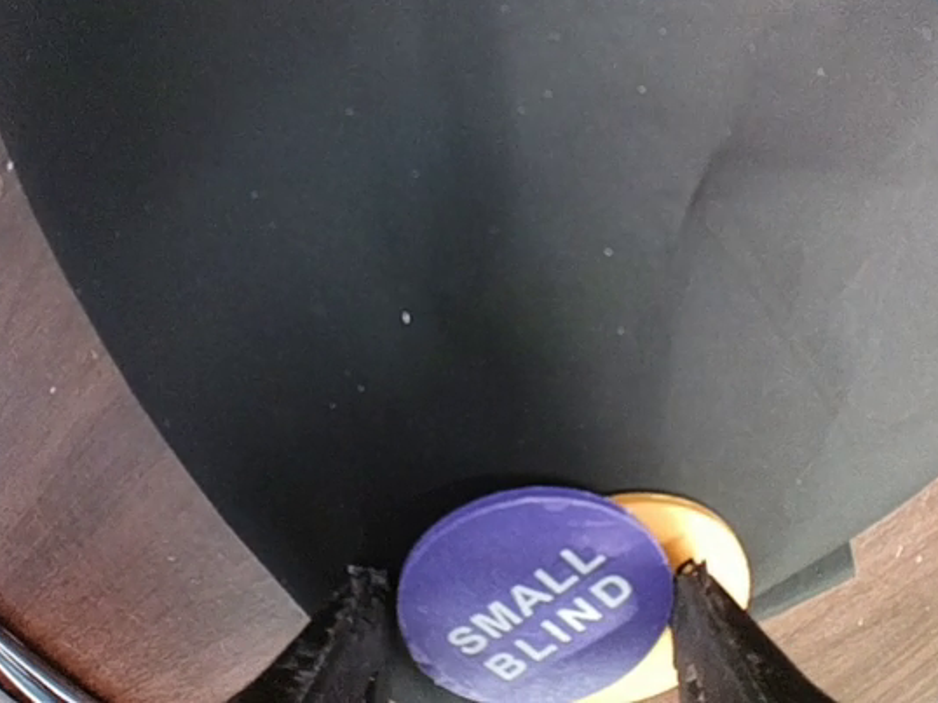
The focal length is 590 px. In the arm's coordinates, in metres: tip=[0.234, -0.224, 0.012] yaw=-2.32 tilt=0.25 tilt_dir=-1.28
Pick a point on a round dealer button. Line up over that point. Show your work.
Round dealer button: at (536, 593)
Spot straight below the gripper: (532, 601)
Offset right in the picture ≈ 0.000 m
Offset up in the picture ≈ 0.011 m
Picture right, in the arm's axes = (cos(yaw), sin(yaw)) = (cos(-2.32), sin(-2.32)) = (-0.681, -0.732)
Picture up, in the arm's axes = (-sin(yaw), cos(yaw)) = (0.732, -0.681)
Move = offset right × picture right + offset up × picture up = 0.000 × (-0.681, -0.732) + 0.011 × (0.732, -0.681) = (0.008, -0.007) m
Goal = tip + move = (0.234, -0.224) + (0.008, -0.007) = (0.242, -0.231) m
Length of the move = √(0.008² + (-0.007)²) = 0.011 m
Lined up before moving (within 0.02 m)? 0.011 < 0.02, so yes
